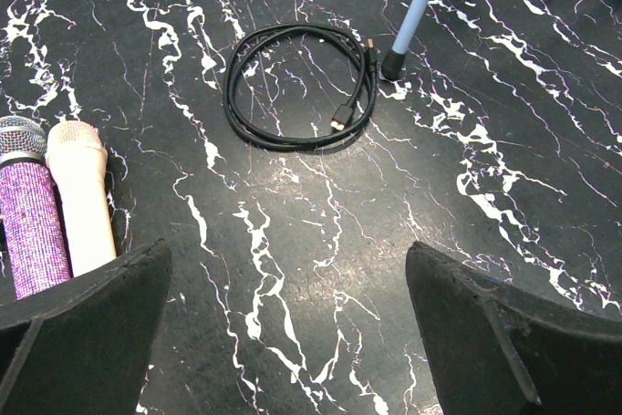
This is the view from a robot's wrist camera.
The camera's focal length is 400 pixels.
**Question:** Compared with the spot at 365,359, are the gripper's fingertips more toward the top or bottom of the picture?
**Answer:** The gripper's fingertips are nearer the top of the picture than the spot at 365,359.

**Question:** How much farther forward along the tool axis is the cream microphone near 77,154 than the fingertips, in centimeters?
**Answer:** Roughly 16.3 centimeters ahead of the tips.

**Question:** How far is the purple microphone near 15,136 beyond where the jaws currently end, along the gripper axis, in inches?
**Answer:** 7.0 inches from the fingertips.

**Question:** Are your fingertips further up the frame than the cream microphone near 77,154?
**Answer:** No.

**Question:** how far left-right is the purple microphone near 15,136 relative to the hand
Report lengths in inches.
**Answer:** 9.5 inches to the left, approximately.

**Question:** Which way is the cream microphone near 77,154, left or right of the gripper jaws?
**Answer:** Going by the photo, left.

